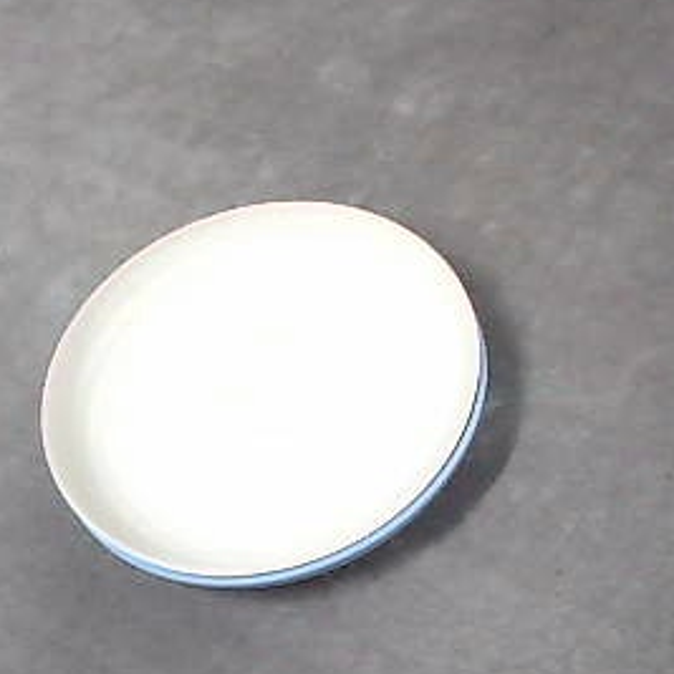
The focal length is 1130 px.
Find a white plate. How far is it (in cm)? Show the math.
Pixel: (266, 392)
Opposite edges: (64, 493), (466, 292)
Size in the image = √((466 - 64)² + (493 - 292)²) = 449 px
Real size ≈ 19.9 cm
Depth = focal length × real size / size in the image = 1130 × 19.9 / 449 = 50.1 cm
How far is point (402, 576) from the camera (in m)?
0.468
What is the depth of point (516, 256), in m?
0.545
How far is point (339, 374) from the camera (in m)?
0.518
